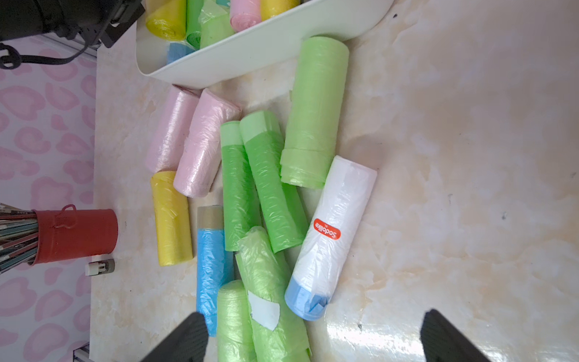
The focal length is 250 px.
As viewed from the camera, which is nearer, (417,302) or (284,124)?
(417,302)

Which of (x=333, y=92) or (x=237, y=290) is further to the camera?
(x=237, y=290)

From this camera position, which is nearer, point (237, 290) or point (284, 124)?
point (237, 290)

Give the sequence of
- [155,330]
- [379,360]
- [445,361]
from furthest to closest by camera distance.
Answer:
1. [155,330]
2. [379,360]
3. [445,361]

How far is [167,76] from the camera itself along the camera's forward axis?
0.353 meters

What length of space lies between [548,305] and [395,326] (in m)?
0.113

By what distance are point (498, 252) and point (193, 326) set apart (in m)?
0.215

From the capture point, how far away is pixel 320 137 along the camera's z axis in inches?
9.24

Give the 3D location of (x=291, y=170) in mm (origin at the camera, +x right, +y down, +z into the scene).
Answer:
(3, -9, 238)

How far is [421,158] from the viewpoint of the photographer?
0.704 ft

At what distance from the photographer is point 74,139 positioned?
0.691 m

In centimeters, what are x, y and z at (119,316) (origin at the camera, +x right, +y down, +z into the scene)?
(-34.1, 25.7, 52.3)

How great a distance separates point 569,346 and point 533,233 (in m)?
0.072

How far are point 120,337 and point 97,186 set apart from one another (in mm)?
323

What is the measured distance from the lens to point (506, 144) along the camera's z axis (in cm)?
18.0

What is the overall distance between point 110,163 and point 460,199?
2.235 feet

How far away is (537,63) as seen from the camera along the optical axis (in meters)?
0.173

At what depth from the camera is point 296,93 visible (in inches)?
9.65

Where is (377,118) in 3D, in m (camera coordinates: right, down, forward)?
(0.089, -0.058, 0.241)

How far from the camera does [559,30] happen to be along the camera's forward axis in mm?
166

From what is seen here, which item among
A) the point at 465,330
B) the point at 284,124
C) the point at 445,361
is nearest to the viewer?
the point at 445,361

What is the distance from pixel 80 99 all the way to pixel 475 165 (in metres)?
0.899

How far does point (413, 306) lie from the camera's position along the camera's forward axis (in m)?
0.209
